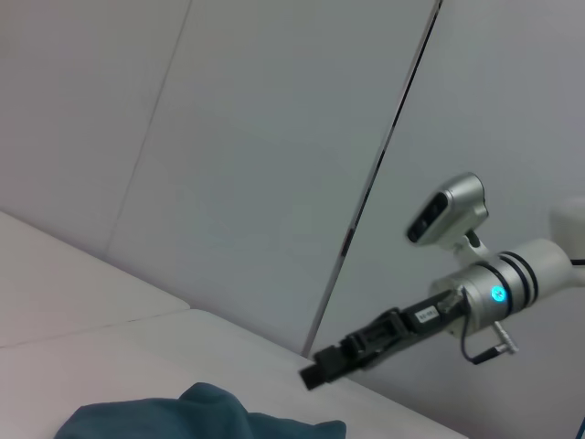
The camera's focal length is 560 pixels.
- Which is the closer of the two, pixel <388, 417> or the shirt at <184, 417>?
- the shirt at <184, 417>
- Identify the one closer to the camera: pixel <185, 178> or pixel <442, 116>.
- pixel <442, 116>
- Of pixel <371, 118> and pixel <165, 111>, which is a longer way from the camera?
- pixel <165, 111>
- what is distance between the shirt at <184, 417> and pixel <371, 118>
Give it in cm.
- 49.2 centimeters
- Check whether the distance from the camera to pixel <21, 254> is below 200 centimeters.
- yep
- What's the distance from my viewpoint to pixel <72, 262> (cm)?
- 85.8 centimeters
